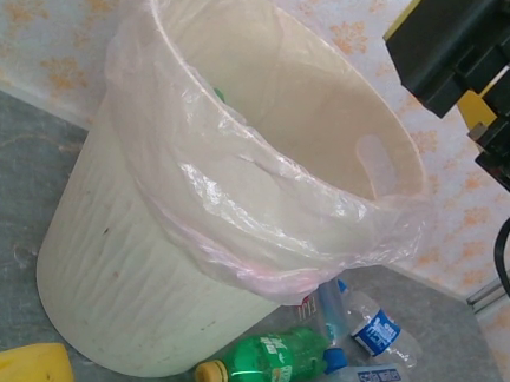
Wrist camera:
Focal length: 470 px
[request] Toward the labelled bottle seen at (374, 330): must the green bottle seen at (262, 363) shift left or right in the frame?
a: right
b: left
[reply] a
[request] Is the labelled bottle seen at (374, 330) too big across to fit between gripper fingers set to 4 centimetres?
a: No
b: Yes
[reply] b
